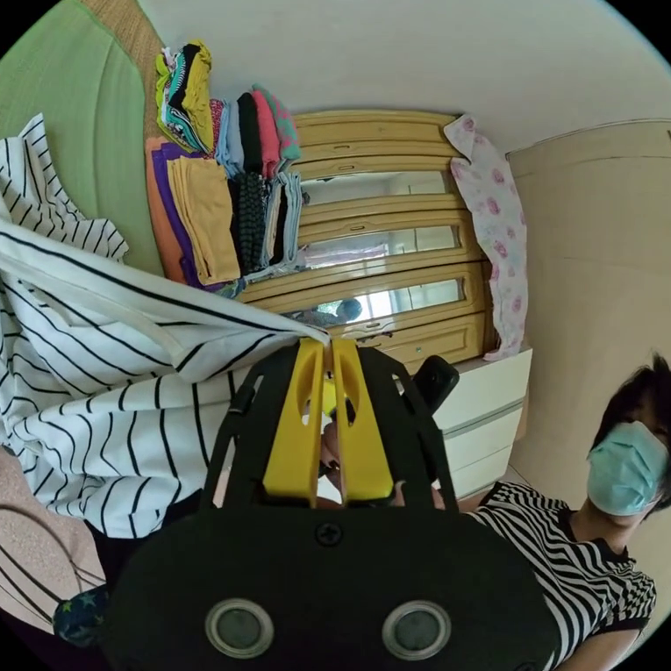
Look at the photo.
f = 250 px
Ranking the spot at (468,254) and the spot at (390,435) by depth, the farther comes out as the spot at (468,254).
The vector from the spot at (464,237) to the spot at (522,352) has a length of 1.0 m.
Taking the spot at (352,214) as the reference, the spot at (522,352) is farther away by 0.4 m.
From the lens, the spot at (464,237) is about 1.3 m away.
Looking through the camera, the spot at (482,192) is about 1.2 m away.
A string stretched from the spot at (352,214) to the spot at (482,192) would measure 0.9 m.
